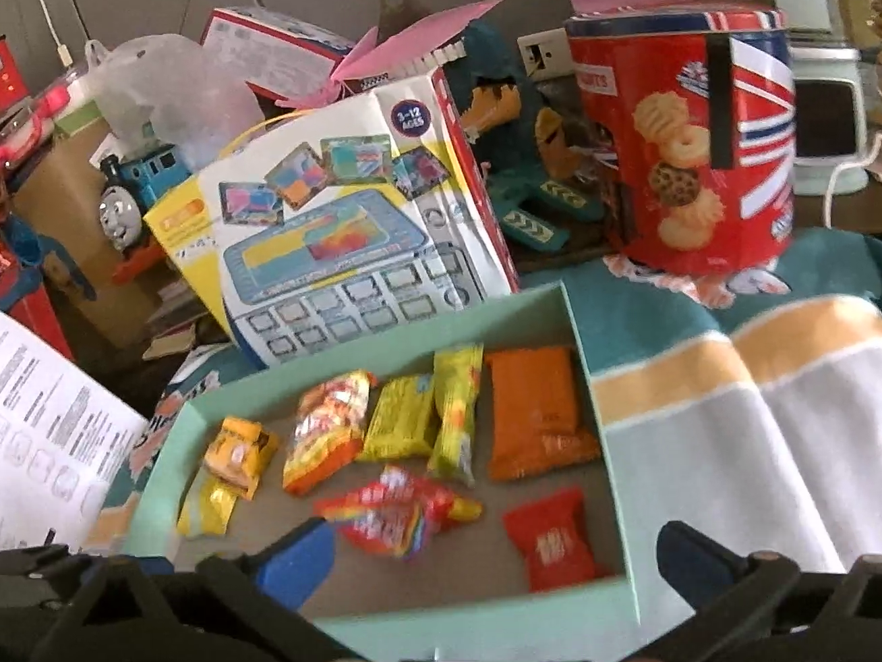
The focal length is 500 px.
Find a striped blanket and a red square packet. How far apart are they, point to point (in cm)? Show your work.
Striped blanket: at (812, 430), depth ≈ 27.8 cm
Red square packet: at (553, 542), depth ≈ 26.6 cm
Offset across the image ≈ 18.3 cm
Depth offset = 27.8 - 26.6 = 1.2 cm
Straight-line distance = √(offset across the image² + depth offset²) = √(18.3² + 1.2²) = 18.3 cm
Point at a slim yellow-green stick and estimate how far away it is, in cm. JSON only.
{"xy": [456, 414], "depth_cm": 34.2}
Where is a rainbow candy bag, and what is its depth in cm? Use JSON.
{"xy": [394, 509], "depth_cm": 30.2}
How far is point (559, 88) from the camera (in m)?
0.731
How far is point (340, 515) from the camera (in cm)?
30.2
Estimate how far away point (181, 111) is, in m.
0.522
